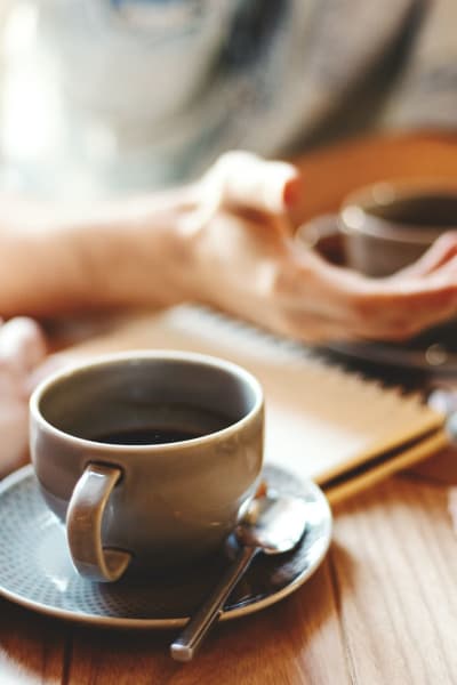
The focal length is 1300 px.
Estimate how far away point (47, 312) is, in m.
0.86
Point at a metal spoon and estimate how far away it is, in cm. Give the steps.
Position in the image: (253, 538)
Endpoints: (174, 658), (294, 497)
Span in pixels = sqrt((294 - 174)^2 + (658 - 497)^2) = 201 px
Real span: about 8.4 cm
Depth = focal length * real span / span in pixels = 1300 * 8.4 / 201 = 54.3 cm
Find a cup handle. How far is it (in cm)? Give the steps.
Position in the image: (91, 525)
Endpoints: (90, 464), (98, 581)
Span in pixels = sqrt((98 - 90)^2 + (581 - 464)^2) = 117 px
Real span: about 4.4 cm
Depth = focal length * real span / span in pixels = 1300 * 4.4 / 117 = 48.9 cm
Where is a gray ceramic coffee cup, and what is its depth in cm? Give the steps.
Position in the image: (155, 475)
Endpoints: (55, 512), (261, 388)
Span in pixels = sqrt((261 - 55)^2 + (512 - 388)^2) = 240 px
Real span: about 9.5 cm
Depth = focal length * real span / span in pixels = 1300 * 9.5 / 240 = 51.5 cm
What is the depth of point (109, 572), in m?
0.50
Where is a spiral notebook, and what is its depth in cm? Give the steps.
Position in the image: (299, 401)
Endpoints: (135, 319), (419, 459)
Span in pixels = sqrt((419 - 135)^2 + (459 - 319)^2) = 317 px
Real span: about 16.8 cm
Depth = focal length * real span / span in pixels = 1300 * 16.8 / 317 = 68.9 cm
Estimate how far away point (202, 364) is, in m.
0.57
